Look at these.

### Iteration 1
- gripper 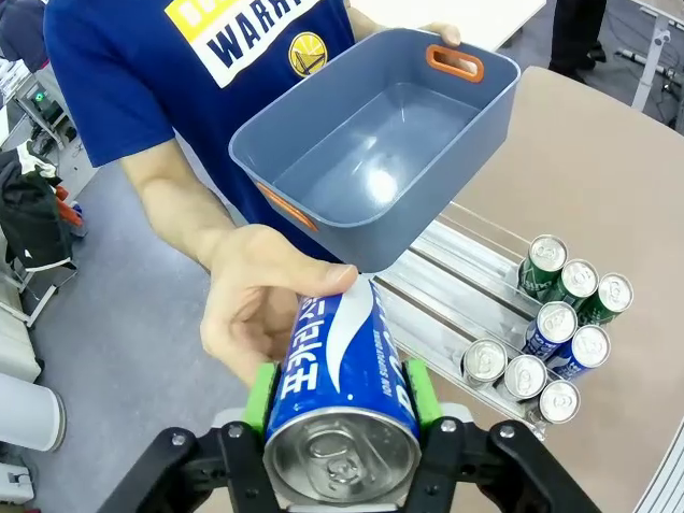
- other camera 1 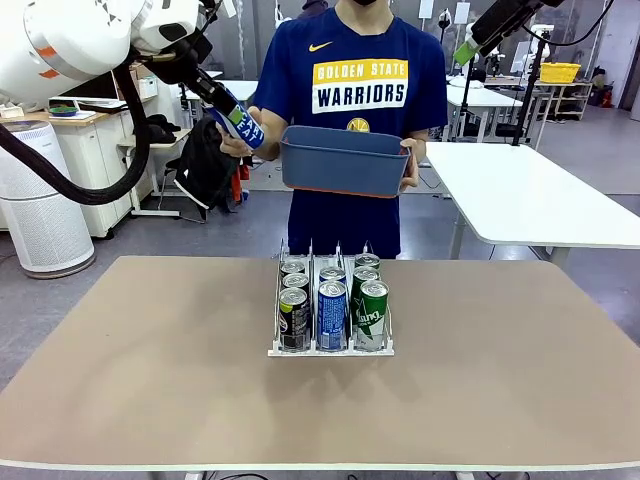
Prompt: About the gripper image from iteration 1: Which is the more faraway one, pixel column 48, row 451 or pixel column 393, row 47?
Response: Pixel column 48, row 451


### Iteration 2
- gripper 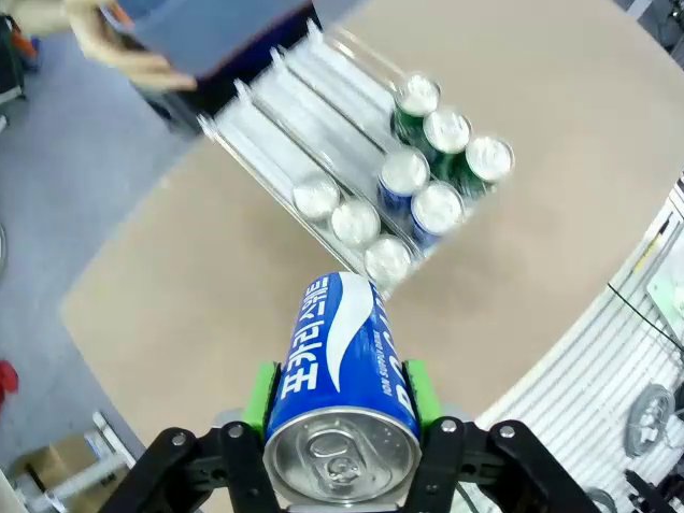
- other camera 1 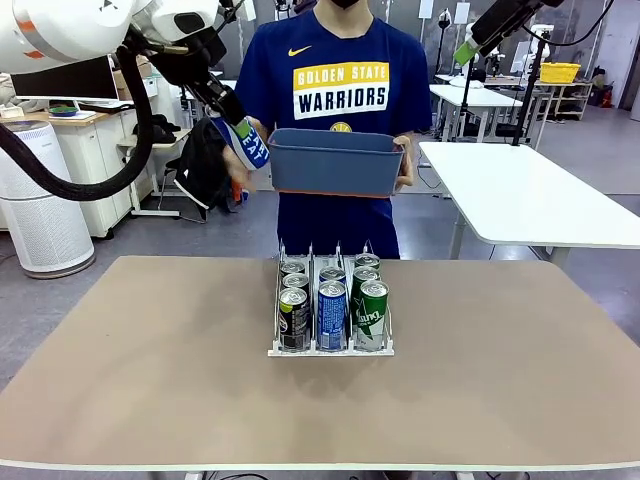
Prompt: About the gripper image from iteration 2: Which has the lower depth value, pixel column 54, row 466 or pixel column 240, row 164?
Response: Pixel column 240, row 164

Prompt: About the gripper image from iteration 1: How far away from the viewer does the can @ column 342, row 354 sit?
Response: 124 millimetres

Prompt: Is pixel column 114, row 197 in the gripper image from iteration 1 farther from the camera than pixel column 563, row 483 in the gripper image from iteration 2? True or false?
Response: True

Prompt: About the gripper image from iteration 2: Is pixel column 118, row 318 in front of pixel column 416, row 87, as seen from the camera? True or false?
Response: False

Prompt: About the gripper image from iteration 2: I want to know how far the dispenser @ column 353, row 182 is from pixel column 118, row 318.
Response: 436 millimetres

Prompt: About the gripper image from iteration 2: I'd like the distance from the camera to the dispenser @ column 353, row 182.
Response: 528 millimetres

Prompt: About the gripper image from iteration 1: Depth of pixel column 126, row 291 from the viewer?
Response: 1937 millimetres

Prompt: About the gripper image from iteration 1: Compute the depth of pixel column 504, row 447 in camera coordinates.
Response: 91 millimetres

